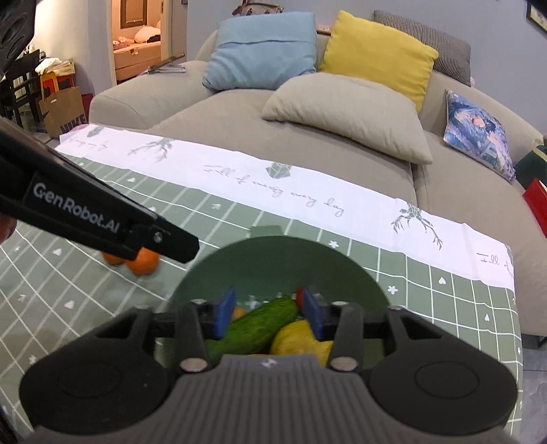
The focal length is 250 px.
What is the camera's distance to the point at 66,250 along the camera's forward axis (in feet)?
0.977

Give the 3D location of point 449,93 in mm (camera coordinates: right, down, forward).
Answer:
(724, -553, 733)

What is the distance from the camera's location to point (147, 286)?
0.921ft

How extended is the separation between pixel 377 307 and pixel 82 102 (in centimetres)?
214.6

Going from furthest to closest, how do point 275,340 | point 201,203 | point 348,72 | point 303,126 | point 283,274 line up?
point 348,72, point 303,126, point 201,203, point 283,274, point 275,340

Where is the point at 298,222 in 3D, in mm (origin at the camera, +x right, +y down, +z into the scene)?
(44, -12, 384)

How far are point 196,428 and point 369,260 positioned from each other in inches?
13.53

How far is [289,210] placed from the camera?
40.2cm

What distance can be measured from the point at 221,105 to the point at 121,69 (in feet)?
9.304

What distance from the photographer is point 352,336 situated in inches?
2.78

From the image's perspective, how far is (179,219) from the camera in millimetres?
366

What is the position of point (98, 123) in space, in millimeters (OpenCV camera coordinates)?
(-566, -352, 655)

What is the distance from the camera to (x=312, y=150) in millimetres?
545

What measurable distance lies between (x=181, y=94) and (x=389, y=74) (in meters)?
0.753

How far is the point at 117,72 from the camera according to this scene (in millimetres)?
2287

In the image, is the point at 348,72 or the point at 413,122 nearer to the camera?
the point at 413,122

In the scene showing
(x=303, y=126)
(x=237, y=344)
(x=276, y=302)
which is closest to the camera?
(x=237, y=344)

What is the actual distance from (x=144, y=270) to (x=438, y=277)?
411 millimetres

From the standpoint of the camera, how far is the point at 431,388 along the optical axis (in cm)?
4.1

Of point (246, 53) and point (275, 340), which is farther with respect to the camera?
point (246, 53)

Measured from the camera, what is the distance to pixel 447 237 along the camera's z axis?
39.4 cm

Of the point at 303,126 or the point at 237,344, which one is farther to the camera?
the point at 303,126

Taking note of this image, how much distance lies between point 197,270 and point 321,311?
143mm
